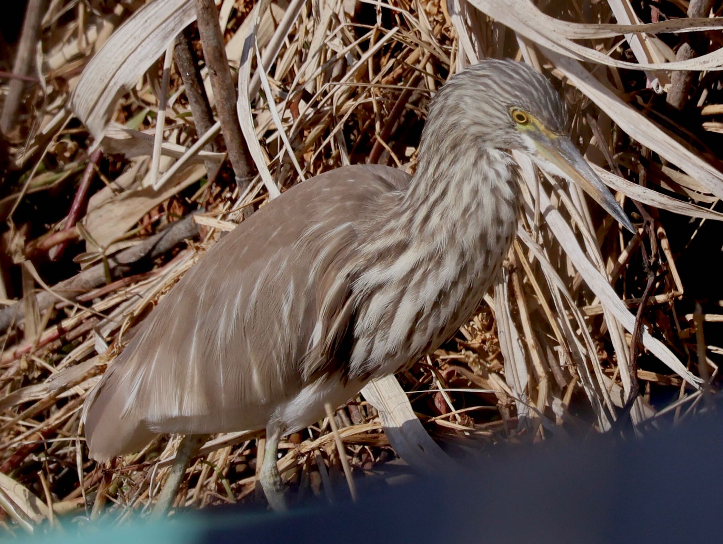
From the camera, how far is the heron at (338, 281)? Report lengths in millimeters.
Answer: The heron at (338, 281) appears at a camera distance of 567 millimeters.
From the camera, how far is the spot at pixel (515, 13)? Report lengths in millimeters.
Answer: The spot at pixel (515, 13) appears at a camera distance of 591 millimeters.
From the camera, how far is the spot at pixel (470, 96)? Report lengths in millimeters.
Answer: The spot at pixel (470, 96) appears at a camera distance of 528 millimeters.
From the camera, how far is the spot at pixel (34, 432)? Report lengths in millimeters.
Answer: The spot at pixel (34, 432) appears at a camera distance of 700 millimeters.
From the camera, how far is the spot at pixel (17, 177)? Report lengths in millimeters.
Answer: The spot at pixel (17, 177) appears at a camera distance of 794 millimeters.
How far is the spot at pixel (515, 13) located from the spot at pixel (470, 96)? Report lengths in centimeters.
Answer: Going straight from the spot at pixel (515, 13) to the spot at pixel (470, 96) covers 8.6 centimeters.
